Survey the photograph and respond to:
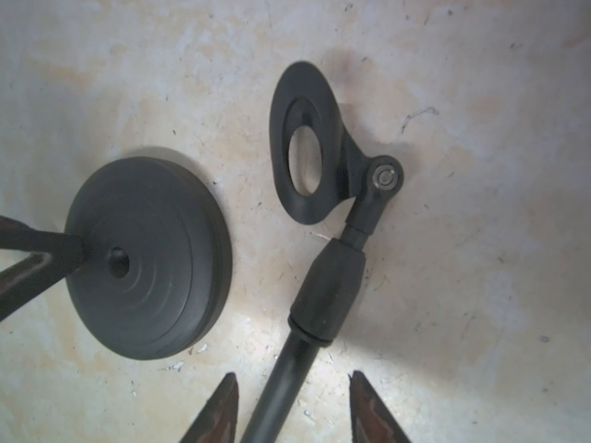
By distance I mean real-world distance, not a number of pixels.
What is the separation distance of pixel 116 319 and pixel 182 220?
0.072 meters

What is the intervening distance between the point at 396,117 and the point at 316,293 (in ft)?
0.284

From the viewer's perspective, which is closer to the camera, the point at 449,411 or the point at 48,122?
the point at 449,411

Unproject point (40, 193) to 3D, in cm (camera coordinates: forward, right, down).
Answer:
(18.8, -19.2, -2.0)

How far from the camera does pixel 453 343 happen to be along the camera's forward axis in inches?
4.49

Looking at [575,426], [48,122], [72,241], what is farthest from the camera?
[48,122]

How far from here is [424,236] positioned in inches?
4.63

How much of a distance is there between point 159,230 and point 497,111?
17.4cm

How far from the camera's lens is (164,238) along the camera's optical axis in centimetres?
13.7

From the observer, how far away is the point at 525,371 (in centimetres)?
10.7

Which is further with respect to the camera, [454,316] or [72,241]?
[72,241]

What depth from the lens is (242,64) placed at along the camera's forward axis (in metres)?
0.144

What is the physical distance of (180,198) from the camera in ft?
0.451

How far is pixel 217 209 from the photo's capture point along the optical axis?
14.2cm

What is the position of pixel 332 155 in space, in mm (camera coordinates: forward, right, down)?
(105, 16, -25)

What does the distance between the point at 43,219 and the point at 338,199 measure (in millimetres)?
223

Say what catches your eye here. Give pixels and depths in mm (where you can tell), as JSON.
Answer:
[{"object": "base disc", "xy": [148, 253], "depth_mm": 139}, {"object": "clip ring", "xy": [305, 150]}, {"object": "pole", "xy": [327, 283], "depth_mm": 110}]

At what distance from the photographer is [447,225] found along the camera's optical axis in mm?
115
